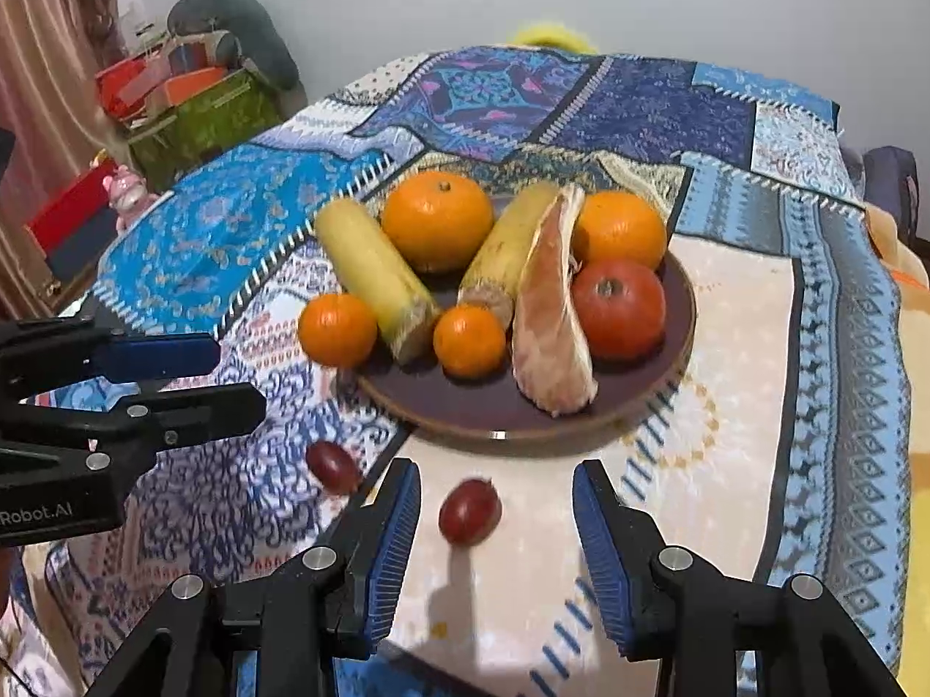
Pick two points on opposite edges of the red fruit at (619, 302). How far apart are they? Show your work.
Real size ≈ 4.6 cm
Edge pixels: (607, 260), (637, 358)
Apparent size = sqrt((637 - 607)^2 + (358 - 260)^2) = 102 px
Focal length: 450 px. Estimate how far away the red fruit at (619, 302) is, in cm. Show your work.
Depth = focal length * real size / apparent size = 450 * 4.6 / 102 = 20.3 cm
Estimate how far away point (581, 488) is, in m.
0.11
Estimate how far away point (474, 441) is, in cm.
20.0
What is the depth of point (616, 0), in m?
0.90
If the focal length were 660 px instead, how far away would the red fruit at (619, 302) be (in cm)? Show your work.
Depth = focal length * real size / apparent size = 660 * 4.6 / 102 = 29.8 cm
